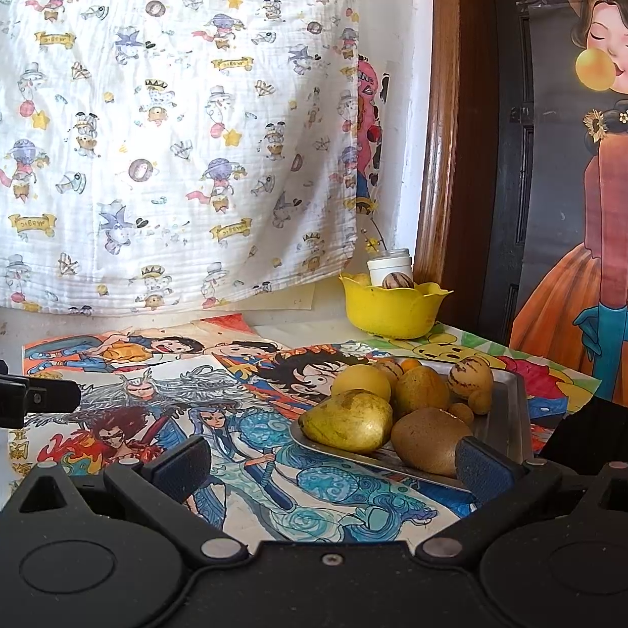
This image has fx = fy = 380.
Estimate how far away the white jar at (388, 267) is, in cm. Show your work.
True size ≈ 8.0 cm
Opposite edges: (369, 271), (412, 263)
Apparent size = √((412 − 369)² + (271 − 263)²) = 44 px
Depth = focal length × true size / apparent size = 380 × 8.0 / 44 = 69.1 cm
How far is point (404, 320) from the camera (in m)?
0.653
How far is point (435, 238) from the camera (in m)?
0.750
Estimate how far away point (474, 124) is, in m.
0.681
